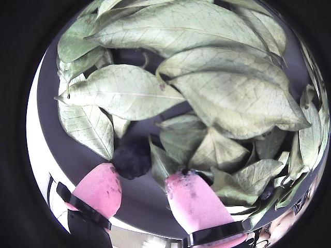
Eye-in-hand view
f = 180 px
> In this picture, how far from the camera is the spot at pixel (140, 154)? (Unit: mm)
approx. 104 mm
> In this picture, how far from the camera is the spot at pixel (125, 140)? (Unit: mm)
approx. 106 mm
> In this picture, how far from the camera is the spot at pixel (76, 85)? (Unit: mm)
approx. 97 mm
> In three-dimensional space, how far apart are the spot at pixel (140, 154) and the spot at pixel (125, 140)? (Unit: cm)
approx. 1.2 cm
